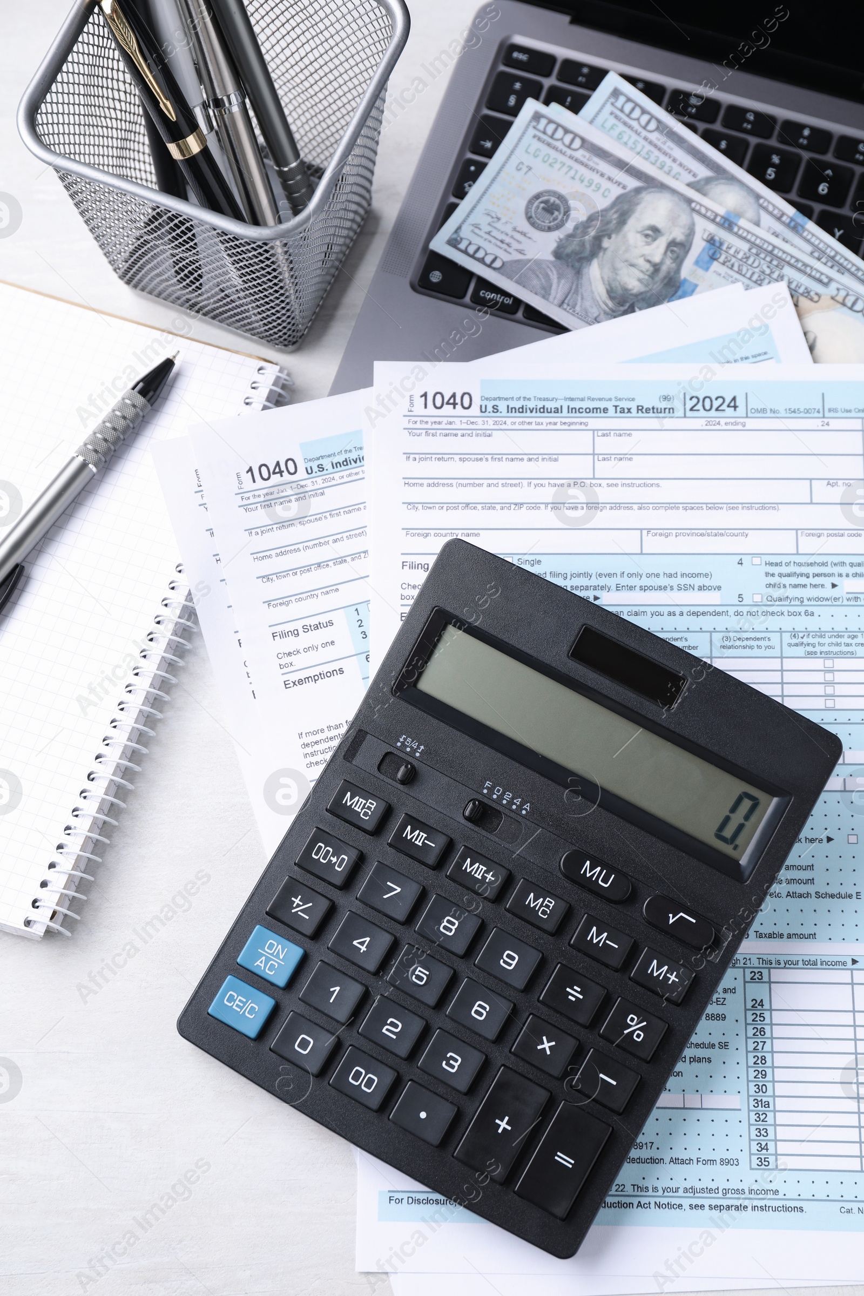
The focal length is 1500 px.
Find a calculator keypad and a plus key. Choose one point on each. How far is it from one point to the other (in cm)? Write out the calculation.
Calculator keypad: at (464, 994), depth ≈ 49.7 cm
Plus key: at (501, 1124), depth ≈ 49.0 cm
Gap in the image plane ≈ 4.3 cm
Depth gap = 49.7 − 49.0 = 0.7 cm
Straight-line distance = √(gap in the image plane² + depth gap²) = √(4.3² + 0.7²) = 4.4 cm
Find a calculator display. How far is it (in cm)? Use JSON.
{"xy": [593, 742], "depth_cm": 51.0}
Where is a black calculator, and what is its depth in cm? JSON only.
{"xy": [511, 893], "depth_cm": 50.3}
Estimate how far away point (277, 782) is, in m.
0.555
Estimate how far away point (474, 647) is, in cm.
51.9
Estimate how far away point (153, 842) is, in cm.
55.7
